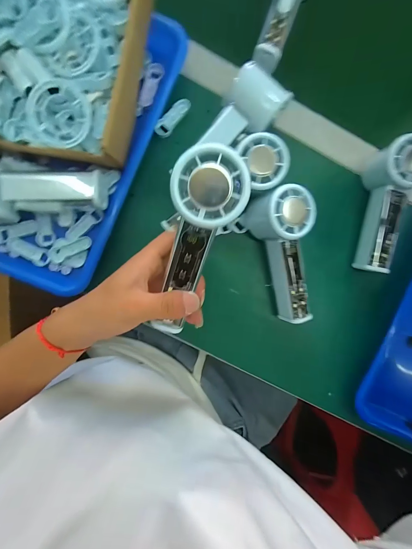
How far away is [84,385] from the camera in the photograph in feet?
0.943

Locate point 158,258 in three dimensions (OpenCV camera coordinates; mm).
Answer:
(-42, -14, 233)

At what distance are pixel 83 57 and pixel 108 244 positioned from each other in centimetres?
17.8

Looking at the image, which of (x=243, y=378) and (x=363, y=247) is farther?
(x=243, y=378)

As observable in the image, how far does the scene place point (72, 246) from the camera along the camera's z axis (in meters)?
0.316

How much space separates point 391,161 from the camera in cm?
28.7

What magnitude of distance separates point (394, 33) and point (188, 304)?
581mm

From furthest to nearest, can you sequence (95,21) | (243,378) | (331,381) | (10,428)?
1. (243,378)
2. (331,381)
3. (95,21)
4. (10,428)

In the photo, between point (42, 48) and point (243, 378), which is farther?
point (243, 378)

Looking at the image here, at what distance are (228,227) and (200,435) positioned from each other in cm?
23.5

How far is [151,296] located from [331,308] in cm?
26.8

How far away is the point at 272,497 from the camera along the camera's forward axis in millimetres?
228

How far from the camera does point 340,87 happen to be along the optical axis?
0.521 metres

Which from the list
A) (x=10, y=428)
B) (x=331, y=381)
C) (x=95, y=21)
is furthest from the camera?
(x=331, y=381)

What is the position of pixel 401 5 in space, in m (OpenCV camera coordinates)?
(0.310, -0.425, 0.417)

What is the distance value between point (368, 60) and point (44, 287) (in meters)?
0.646

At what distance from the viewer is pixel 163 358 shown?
1.290ft

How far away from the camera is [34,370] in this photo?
0.252m

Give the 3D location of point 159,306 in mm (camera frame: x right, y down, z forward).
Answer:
(-37, 25, 210)

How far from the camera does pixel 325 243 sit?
0.375 metres

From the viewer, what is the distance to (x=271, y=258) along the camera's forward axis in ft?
1.042

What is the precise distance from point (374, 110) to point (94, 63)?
50.4 centimetres

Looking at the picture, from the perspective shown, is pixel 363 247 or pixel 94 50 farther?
pixel 363 247
